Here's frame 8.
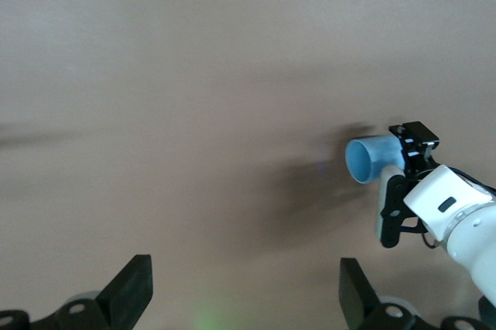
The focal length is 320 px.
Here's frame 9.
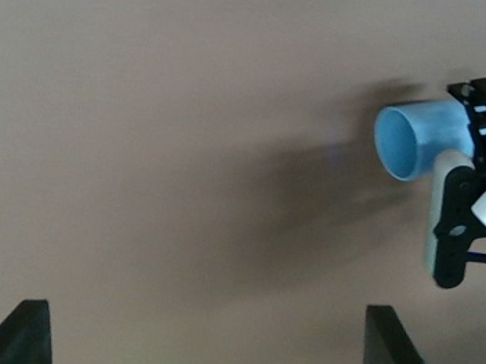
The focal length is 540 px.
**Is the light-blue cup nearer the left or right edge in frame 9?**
right

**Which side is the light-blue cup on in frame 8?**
right

